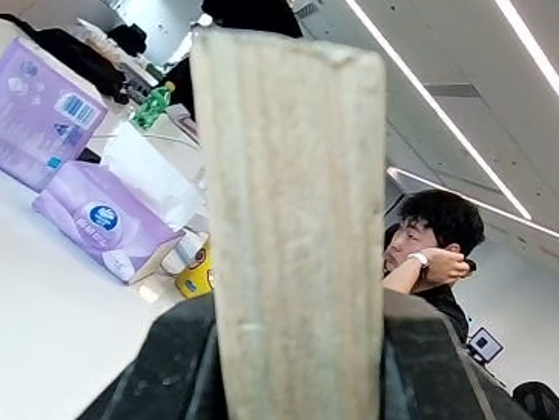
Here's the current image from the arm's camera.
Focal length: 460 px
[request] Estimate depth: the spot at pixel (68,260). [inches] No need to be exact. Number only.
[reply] 17
